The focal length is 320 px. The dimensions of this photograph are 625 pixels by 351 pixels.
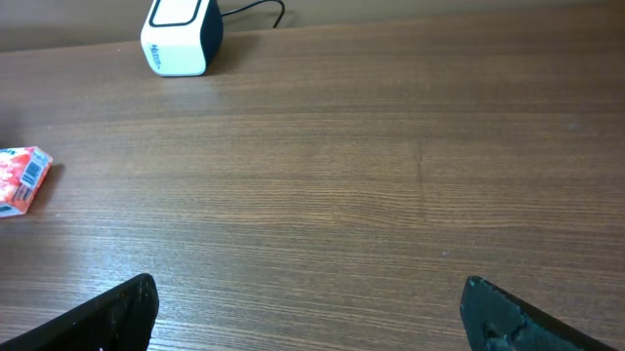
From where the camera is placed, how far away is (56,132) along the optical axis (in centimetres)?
40.1

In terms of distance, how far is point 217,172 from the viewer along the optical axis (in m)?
0.320

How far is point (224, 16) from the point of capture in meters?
0.532

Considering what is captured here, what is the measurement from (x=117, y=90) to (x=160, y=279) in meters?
0.334

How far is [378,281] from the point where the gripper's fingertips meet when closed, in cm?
14.7

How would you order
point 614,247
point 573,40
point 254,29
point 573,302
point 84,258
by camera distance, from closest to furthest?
point 573,302, point 614,247, point 84,258, point 573,40, point 254,29

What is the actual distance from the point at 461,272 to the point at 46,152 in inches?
18.09

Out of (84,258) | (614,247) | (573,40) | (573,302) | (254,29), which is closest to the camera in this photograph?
(573,302)

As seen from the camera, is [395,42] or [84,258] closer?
[84,258]

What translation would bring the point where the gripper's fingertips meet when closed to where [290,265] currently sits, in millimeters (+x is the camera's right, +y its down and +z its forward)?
(-14, 35, 148)

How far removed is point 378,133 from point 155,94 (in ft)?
1.017

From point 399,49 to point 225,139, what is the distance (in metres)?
0.272

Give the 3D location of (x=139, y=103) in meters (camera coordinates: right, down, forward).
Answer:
(-0.229, -0.095, 0.423)

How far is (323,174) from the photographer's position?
0.301 metres

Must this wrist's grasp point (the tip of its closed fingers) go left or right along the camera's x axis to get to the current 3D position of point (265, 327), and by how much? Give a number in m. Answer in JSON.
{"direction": "left", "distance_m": 0.030}

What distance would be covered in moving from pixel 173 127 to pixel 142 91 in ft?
0.384

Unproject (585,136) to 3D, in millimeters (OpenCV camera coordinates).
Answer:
(258, -36, 294)

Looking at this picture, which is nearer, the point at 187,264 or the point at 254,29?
the point at 187,264

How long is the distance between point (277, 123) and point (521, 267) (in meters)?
0.263

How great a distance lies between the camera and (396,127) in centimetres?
33.2

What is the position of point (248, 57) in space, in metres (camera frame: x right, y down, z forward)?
(-0.091, -0.176, 0.474)

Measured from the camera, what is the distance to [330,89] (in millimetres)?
392

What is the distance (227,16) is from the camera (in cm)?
53.2

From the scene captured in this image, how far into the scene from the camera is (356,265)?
0.236 meters

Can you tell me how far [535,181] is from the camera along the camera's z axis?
0.266 m

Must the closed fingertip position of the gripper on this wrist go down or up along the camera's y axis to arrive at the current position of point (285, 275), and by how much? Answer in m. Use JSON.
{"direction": "down", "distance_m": 0.041}
